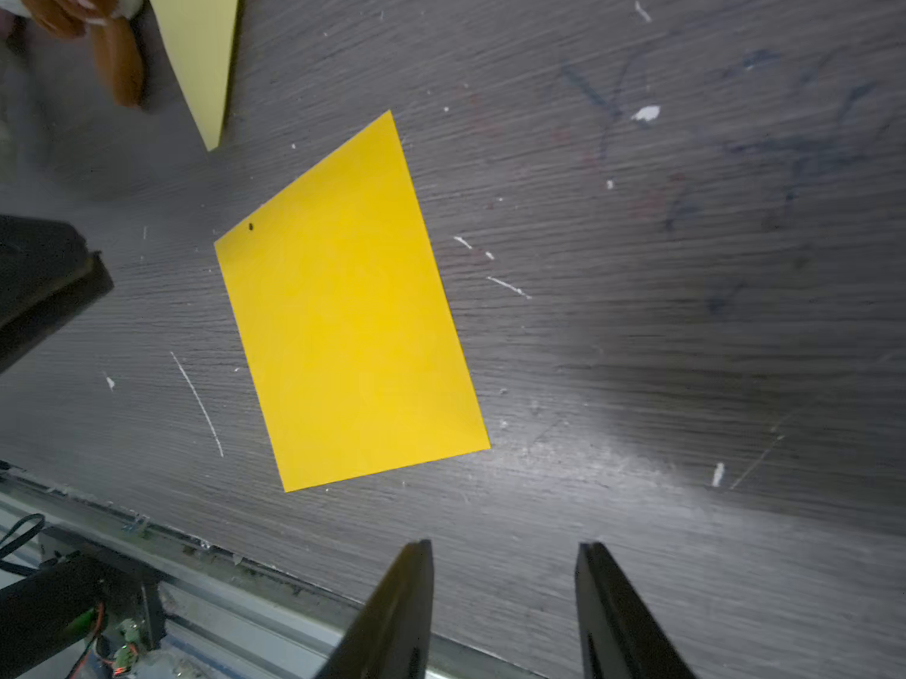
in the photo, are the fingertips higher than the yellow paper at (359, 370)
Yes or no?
no
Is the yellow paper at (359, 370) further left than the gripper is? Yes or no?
yes
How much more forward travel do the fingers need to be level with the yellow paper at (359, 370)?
11.0 cm
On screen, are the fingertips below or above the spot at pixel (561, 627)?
above
